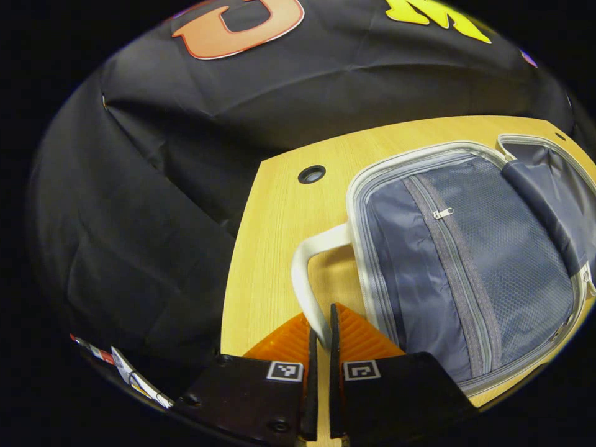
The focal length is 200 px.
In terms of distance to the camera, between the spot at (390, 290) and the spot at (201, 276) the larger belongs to the spot at (201, 276).
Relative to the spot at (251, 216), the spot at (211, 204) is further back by 24.3 cm.
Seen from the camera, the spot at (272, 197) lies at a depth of 33.1 cm.
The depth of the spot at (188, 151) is 42.0 cm.
